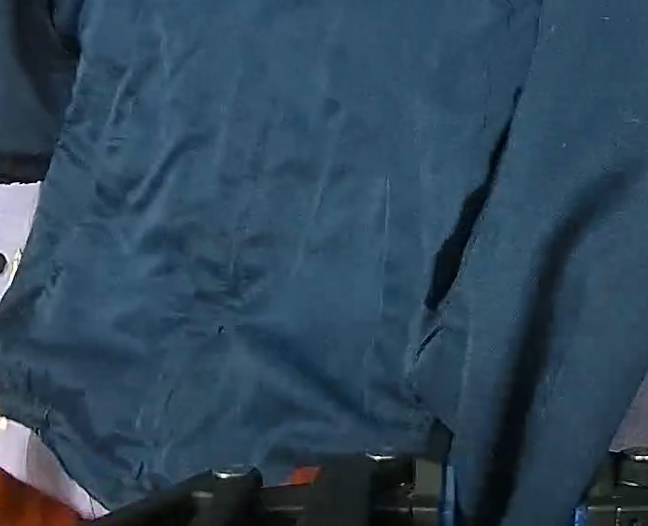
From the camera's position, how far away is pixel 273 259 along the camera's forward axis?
288 mm

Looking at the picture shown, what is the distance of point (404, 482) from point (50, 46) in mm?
670

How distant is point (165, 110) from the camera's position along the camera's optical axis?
395mm

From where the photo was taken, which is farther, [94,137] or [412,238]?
[94,137]

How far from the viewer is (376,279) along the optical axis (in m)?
0.241

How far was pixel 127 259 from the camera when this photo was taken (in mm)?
389

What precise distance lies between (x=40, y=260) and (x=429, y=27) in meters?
0.330

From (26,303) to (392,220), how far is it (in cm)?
30.7

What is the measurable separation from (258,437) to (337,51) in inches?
6.39

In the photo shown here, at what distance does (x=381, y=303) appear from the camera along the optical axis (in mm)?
237

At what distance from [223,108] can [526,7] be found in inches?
7.12

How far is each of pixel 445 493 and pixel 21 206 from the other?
652mm

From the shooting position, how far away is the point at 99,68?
0.475 m

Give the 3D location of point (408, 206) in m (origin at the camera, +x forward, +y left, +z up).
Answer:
(0.235, -0.028, 0.019)

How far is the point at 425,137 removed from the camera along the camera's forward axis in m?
0.233

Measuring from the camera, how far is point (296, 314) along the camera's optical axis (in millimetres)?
268

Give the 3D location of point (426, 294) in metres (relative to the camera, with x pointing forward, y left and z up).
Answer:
(0.220, -0.033, -0.010)

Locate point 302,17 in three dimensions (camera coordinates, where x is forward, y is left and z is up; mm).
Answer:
(318, 14, 116)

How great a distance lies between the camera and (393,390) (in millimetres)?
226
